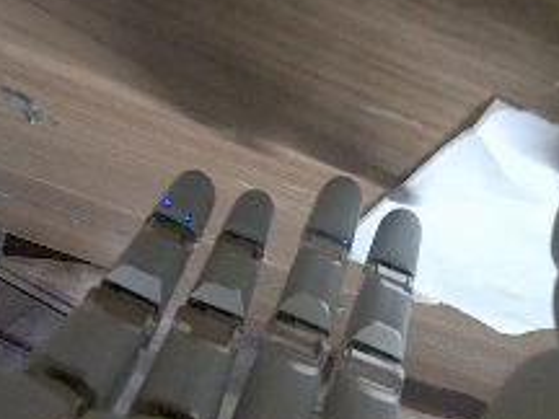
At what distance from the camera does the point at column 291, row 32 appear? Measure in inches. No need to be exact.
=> Approx. 5 inches.
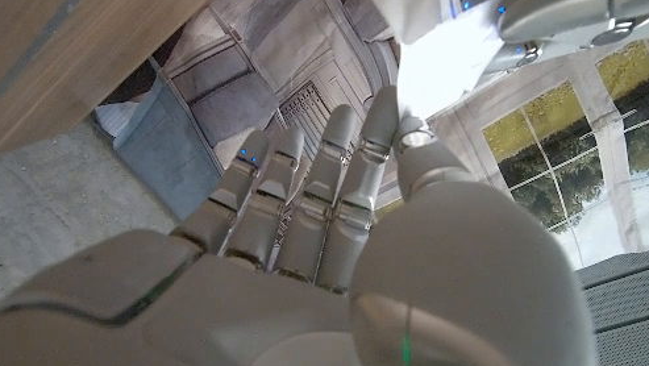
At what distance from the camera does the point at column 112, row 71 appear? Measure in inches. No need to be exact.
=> Approx. 22 inches.
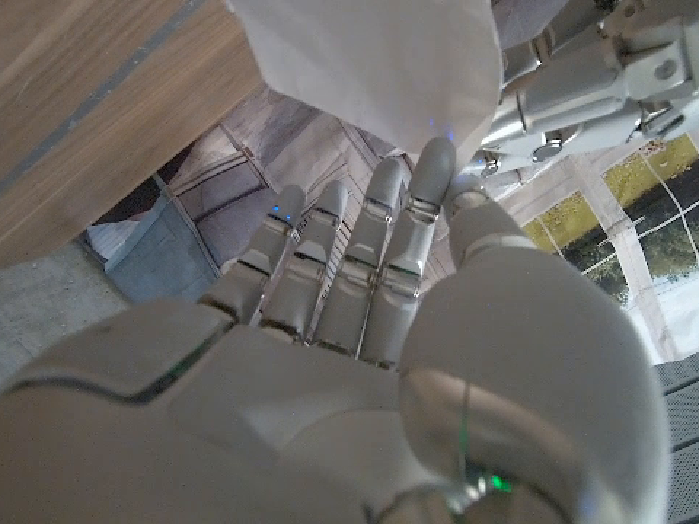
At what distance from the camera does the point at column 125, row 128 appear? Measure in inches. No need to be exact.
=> Approx. 17 inches.
